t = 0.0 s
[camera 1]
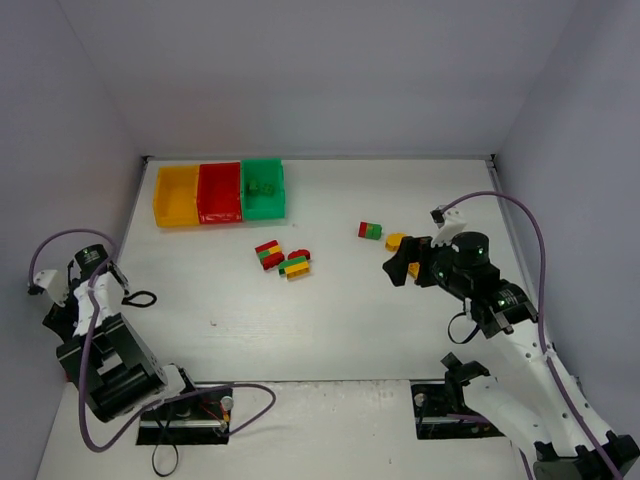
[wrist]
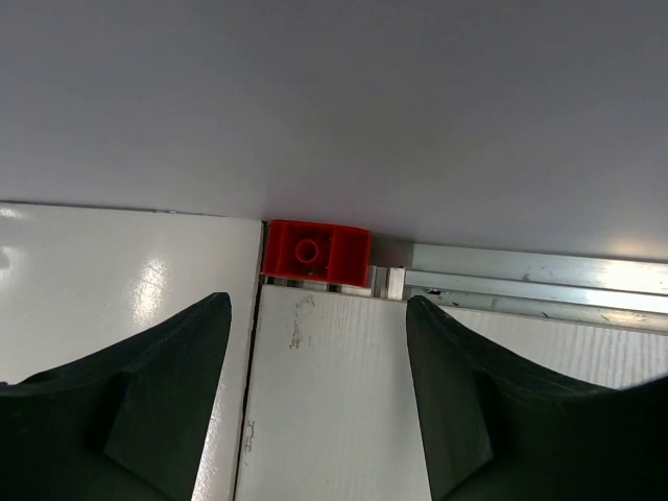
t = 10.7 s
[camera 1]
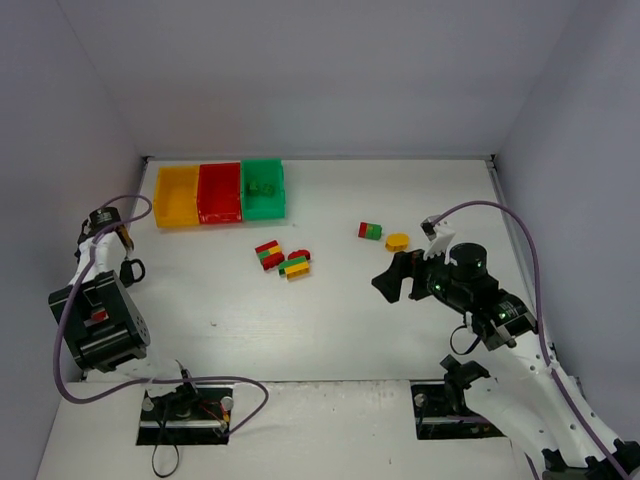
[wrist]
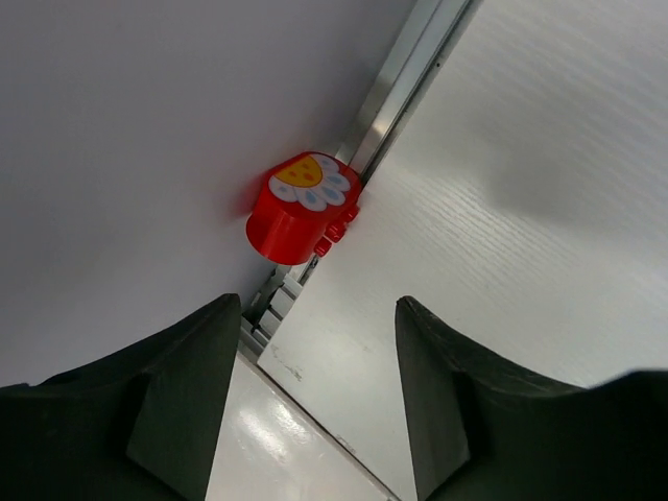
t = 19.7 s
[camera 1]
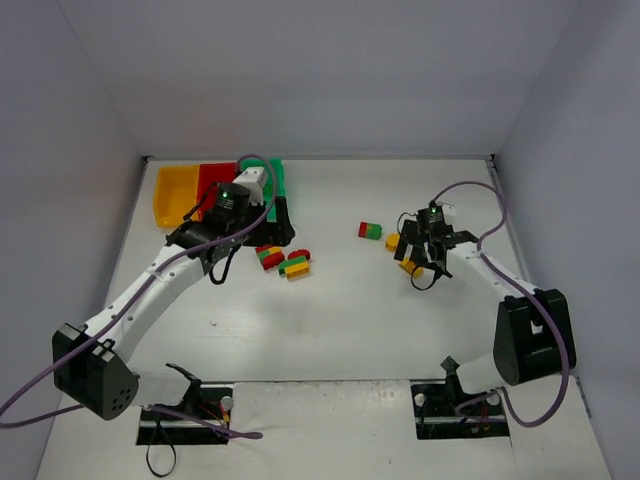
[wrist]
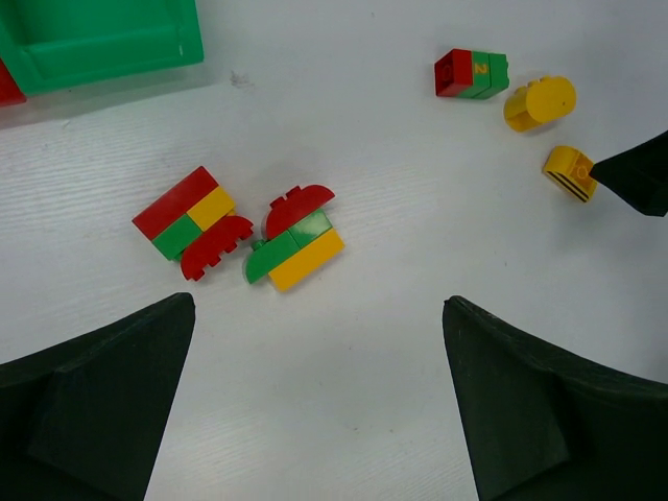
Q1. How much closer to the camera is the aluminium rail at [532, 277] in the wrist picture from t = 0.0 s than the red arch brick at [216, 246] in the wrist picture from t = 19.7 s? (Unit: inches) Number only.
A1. 1.9

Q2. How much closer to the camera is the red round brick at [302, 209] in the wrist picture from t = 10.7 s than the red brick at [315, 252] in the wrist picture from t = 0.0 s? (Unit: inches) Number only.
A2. 1.9

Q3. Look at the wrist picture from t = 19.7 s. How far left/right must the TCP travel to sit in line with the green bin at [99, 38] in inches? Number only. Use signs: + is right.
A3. -5.6

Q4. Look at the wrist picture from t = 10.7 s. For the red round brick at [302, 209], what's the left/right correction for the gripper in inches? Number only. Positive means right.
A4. -0.3

